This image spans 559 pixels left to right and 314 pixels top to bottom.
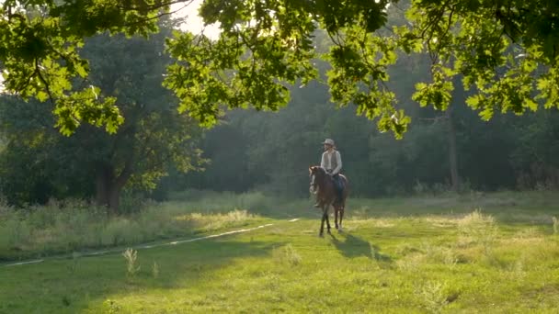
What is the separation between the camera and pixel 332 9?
334 inches

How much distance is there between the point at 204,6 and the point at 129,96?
85.0 feet

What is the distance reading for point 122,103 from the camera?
3359cm

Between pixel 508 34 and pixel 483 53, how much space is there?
2.12ft

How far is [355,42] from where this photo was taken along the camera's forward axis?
11109 millimetres

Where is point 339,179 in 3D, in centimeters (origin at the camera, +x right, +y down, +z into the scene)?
(219, 82, 2562)

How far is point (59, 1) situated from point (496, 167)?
3504 centimetres

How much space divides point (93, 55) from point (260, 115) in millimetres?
36003

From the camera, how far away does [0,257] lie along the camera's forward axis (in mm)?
20000

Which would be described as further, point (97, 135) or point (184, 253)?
point (97, 135)

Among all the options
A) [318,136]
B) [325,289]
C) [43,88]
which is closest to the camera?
[43,88]

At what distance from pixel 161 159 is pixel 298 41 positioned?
2850 cm

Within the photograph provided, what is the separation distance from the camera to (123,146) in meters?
35.0

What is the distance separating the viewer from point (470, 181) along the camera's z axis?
5494 centimetres

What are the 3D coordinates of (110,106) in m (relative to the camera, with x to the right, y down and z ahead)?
(-2.56, -0.76, 10.66)

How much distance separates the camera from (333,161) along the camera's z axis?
82.9 feet

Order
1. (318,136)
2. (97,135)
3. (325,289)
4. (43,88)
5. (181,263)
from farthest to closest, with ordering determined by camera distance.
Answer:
(318,136), (97,135), (181,263), (325,289), (43,88)

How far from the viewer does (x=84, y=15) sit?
28.7 ft

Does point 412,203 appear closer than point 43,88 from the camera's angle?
No

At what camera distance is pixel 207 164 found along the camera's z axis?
7125 centimetres

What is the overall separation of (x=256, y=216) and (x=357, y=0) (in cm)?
2930

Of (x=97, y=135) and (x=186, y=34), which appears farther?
(x=97, y=135)

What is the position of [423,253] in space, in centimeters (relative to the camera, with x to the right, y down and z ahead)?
(347, 234, 1694)
